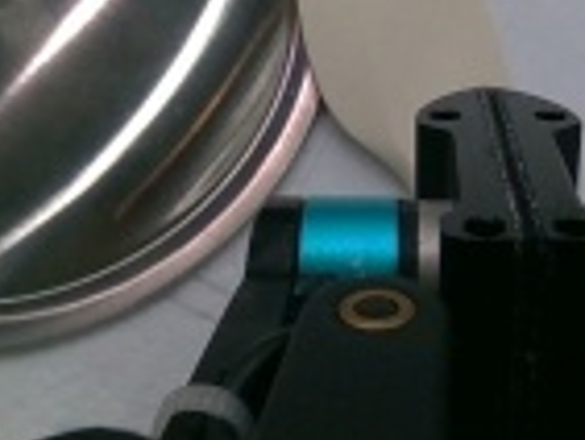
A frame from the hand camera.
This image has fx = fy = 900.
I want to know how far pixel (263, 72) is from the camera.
19.2 cm
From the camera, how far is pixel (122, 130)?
18.7 cm
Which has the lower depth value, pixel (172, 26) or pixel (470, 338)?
Pixel (470, 338)
